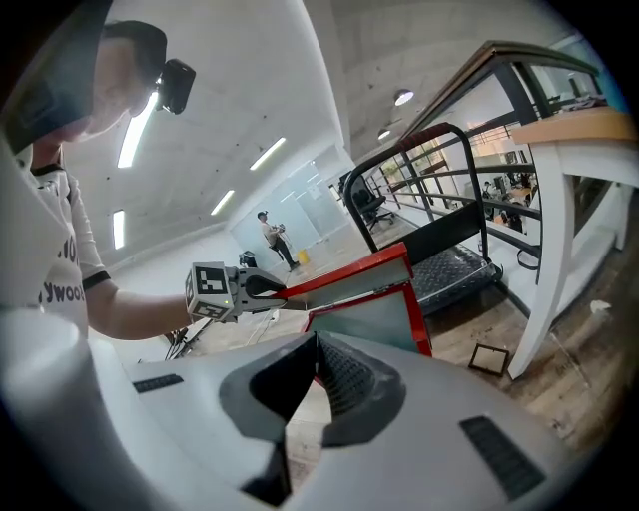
Query: camera to pixel (247, 146) distance pls
[metres] Roughly is fine. Digits only.
Result: 3.6
Query: Range to pixel (215, 296)? [metres] Roughly is fine. Digits only.
Result: 0.2
Query: Along the viewing direction, how far away is pixel (228, 235)? [metres] Roughly is fine. Digits only.
Result: 5.7
Query: Find the depth of pixel (244, 327). [metres] Roughly is fine. Digits only.
Result: 2.2
Query: Which object lies further away from the lens, pixel (270, 220) or pixel (320, 257)?
Result: pixel (270, 220)
Query: Guess how far pixel (263, 252) is from the lens. [metres] Roughly is fine. Digits only.
Result: 5.6
Query: Pixel (263, 252) and pixel (228, 235): distance? [metres] Roughly is fine. Digits only.
Result: 1.8
